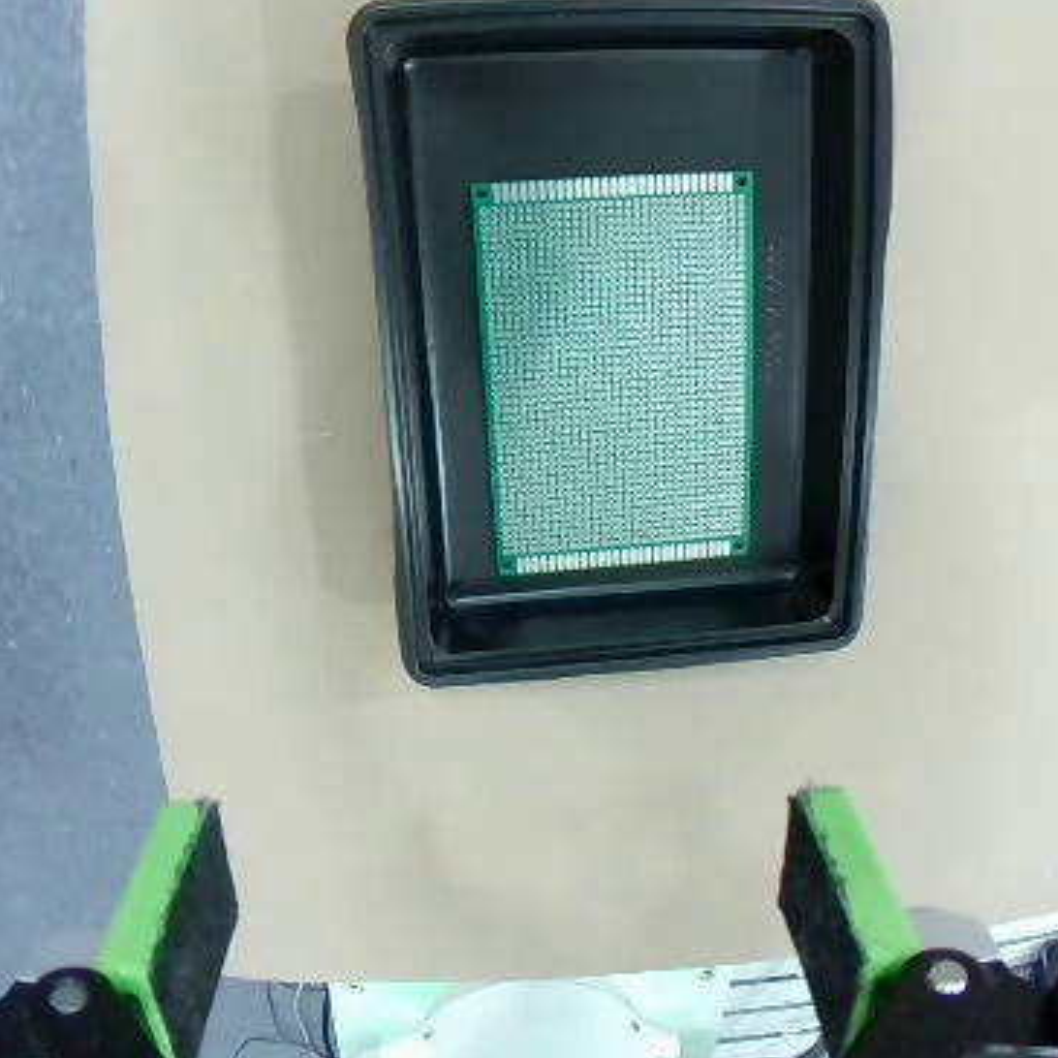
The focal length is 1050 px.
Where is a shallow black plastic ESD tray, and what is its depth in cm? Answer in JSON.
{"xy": [483, 88], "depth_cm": 26.7}
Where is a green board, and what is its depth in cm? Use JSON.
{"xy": [611, 277], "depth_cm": 29.0}
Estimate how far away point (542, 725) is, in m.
0.35
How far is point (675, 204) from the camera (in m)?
0.28
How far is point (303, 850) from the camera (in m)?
0.36
